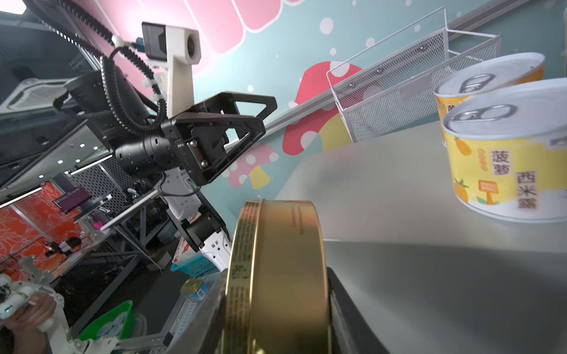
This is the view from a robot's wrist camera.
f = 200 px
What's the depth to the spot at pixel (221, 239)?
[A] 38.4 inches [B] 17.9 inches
B
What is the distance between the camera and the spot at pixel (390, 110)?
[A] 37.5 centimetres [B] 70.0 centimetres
A
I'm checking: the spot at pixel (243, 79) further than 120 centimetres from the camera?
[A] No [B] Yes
A
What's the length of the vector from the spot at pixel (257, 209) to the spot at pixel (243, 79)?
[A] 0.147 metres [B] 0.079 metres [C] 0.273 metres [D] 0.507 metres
D
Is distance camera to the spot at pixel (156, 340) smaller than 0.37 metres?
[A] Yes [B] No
B
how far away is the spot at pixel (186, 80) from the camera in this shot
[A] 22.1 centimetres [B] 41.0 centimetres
A
